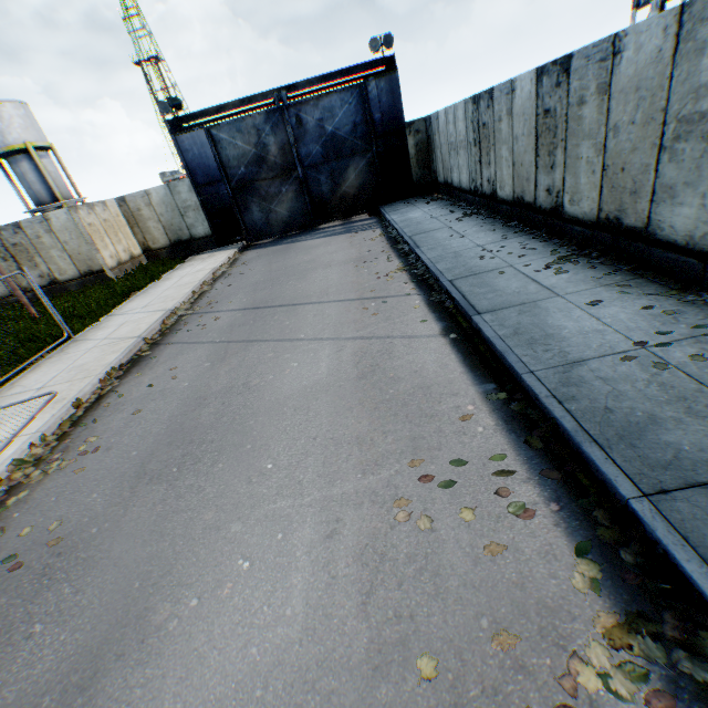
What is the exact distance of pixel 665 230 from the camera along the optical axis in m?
5.39

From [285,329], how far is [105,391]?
12.8ft

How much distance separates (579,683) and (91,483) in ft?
18.6

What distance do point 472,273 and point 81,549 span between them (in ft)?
25.5

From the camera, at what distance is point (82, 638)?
121 inches

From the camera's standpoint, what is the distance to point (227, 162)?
17875 millimetres

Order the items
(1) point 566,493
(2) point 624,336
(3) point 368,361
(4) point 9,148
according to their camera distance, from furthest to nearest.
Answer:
(4) point 9,148, (3) point 368,361, (2) point 624,336, (1) point 566,493

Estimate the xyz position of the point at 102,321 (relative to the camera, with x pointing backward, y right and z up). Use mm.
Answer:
(-11633, -8270, 1072)

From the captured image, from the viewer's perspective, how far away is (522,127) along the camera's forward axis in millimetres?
8711

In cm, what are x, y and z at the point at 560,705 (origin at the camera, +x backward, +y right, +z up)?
(-208, 121, -206)

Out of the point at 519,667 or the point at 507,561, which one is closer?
the point at 519,667

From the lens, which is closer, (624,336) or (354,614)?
(354,614)

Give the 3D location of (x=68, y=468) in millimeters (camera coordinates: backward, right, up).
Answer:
(-5297, -4279, -1713)

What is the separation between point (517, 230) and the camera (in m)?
9.55

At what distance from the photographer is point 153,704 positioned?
2547mm

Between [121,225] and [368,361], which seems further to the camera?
[121,225]

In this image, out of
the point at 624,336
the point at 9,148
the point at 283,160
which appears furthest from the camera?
the point at 9,148

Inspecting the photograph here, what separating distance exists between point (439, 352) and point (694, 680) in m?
4.13

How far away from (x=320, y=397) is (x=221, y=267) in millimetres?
12218

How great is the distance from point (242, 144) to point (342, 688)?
20404 mm

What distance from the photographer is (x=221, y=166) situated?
707 inches

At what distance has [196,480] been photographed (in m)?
4.43

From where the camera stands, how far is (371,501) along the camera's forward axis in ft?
11.7
